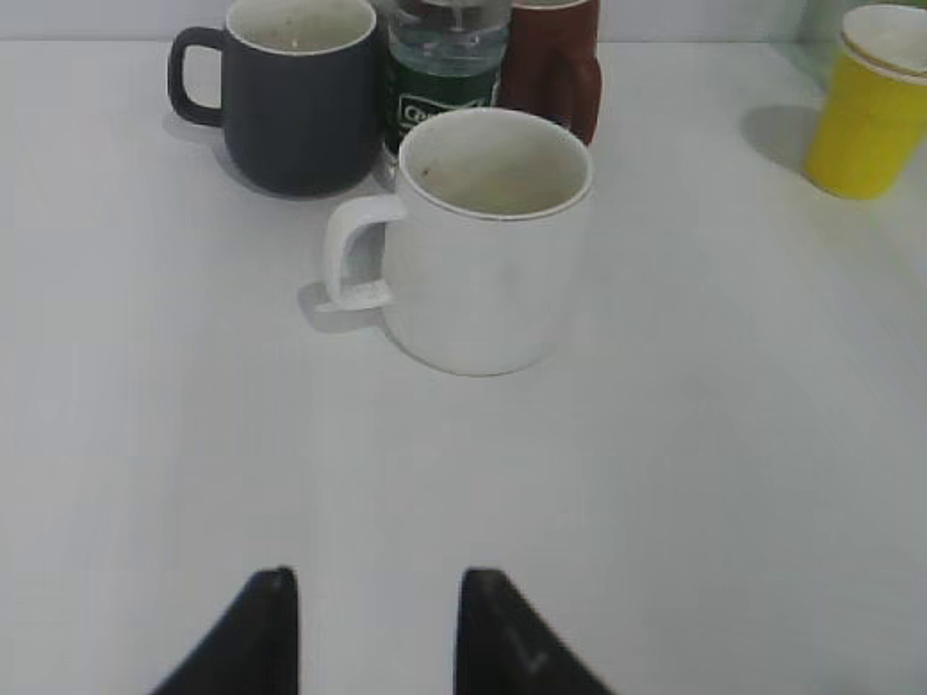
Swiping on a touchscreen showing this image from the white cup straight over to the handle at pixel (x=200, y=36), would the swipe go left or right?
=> left
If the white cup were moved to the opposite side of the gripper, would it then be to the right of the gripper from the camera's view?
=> no
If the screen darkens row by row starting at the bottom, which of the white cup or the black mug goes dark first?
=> the white cup
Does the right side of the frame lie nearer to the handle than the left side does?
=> no
